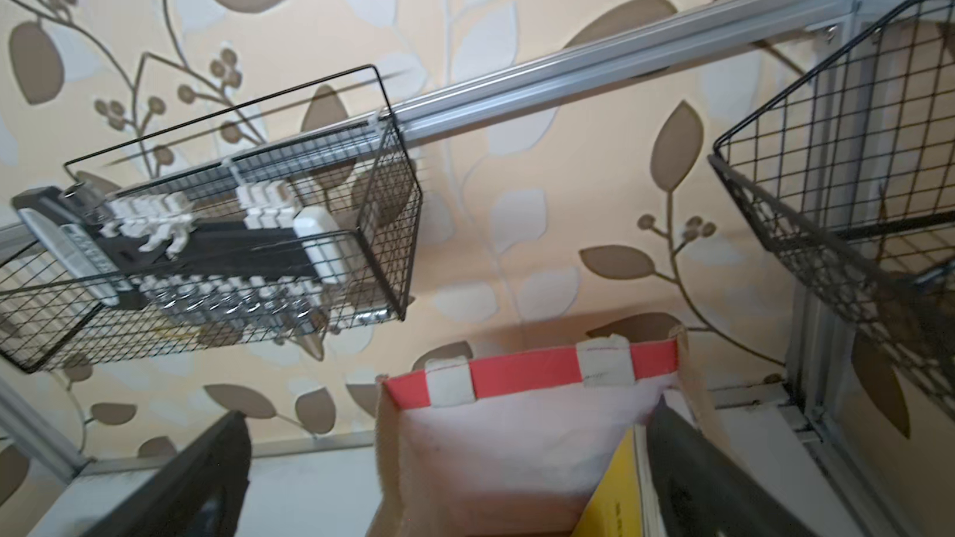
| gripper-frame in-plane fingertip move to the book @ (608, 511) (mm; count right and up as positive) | 129, -243 |
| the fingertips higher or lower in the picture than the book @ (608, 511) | higher |
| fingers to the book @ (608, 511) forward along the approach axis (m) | 0.114 |
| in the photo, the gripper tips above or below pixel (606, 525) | above |
